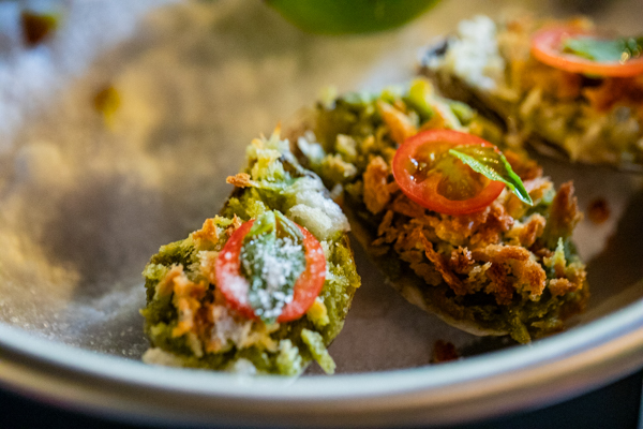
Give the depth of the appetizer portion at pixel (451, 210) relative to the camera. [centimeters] Approximately 15.9 cm.
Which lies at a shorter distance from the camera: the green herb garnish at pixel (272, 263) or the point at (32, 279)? The green herb garnish at pixel (272, 263) is in front.
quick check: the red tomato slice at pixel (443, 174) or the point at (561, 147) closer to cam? It's the red tomato slice at pixel (443, 174).
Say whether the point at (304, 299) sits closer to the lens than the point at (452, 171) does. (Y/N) Y
